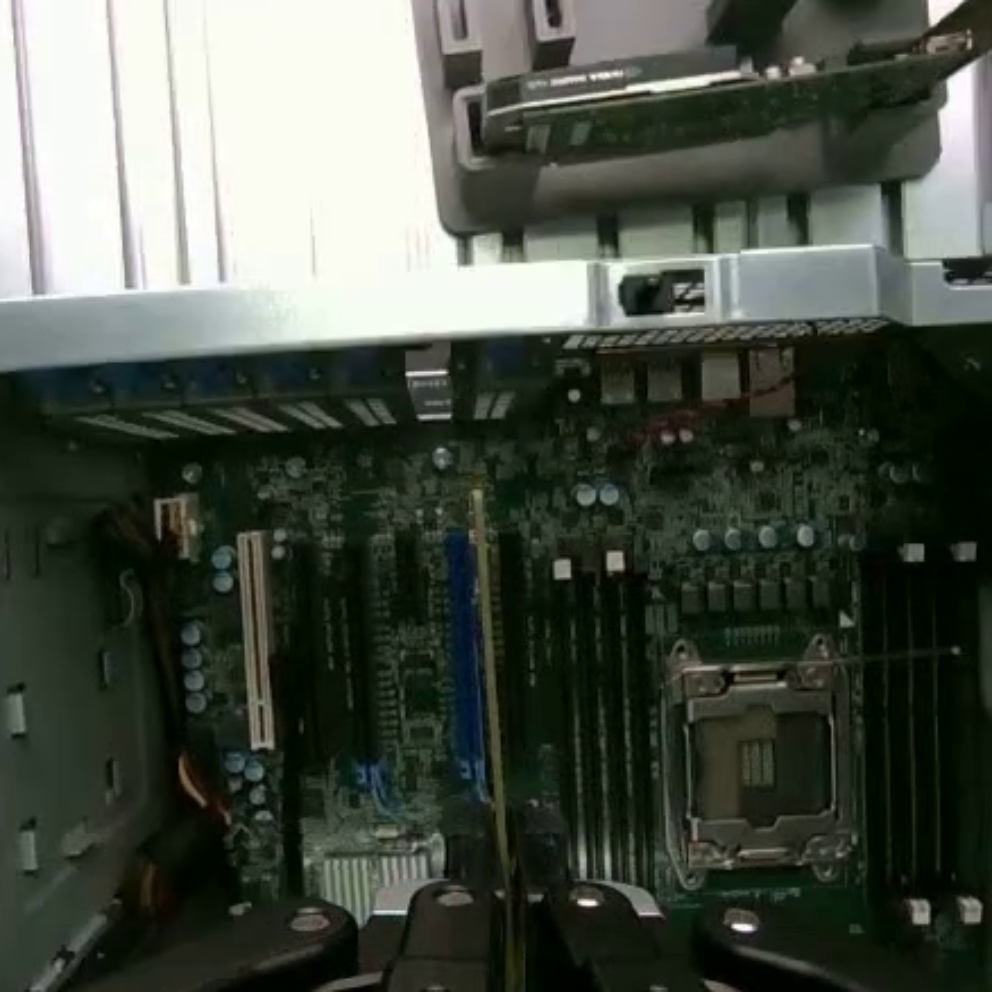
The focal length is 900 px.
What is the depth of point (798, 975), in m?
0.091
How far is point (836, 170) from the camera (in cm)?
36.3
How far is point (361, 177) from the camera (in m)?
0.367
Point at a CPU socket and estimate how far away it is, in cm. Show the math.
Pixel: (759, 791)
Opposite edges: (753, 663), (763, 867)
Size in pixels = √((763 - 753)² + (867 - 663)²) = 204 px
Actual size ≈ 8.4 cm
Distance from the camera = focal length × actual size / size in pixels = 900 × 8.4 / 204 = 37.1 cm
